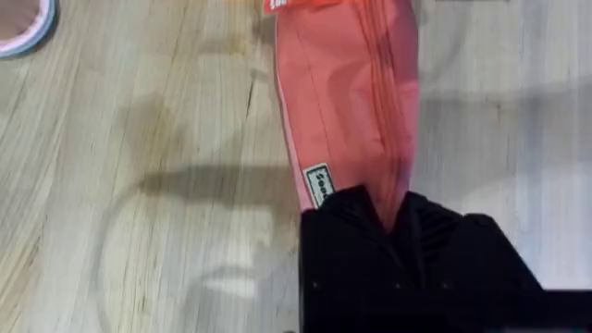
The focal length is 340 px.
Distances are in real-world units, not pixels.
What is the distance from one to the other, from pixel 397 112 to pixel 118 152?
0.679 feet

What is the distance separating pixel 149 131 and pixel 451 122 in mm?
247

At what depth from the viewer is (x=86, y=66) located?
10.53 inches

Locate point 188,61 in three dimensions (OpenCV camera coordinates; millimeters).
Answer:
(-85, -88, 273)

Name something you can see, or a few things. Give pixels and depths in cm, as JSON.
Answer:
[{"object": "pink fabric", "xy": [347, 102], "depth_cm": 19.6}]

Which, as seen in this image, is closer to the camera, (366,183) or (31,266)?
(366,183)

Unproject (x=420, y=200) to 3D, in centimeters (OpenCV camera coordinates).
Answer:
(6.6, 1.6, 17.4)

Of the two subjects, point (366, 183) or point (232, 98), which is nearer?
point (366, 183)

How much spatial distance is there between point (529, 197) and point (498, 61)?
11.9 centimetres

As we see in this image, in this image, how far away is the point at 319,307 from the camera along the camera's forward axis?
118 mm

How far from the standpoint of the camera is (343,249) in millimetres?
142

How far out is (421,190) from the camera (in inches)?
10.77

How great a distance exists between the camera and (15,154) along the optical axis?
25.5 cm

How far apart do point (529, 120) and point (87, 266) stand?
1.226 feet

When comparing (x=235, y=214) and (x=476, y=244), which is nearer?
(x=476, y=244)

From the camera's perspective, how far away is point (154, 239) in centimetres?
25.4

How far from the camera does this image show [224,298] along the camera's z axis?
25.2cm

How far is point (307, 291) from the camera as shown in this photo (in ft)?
0.41
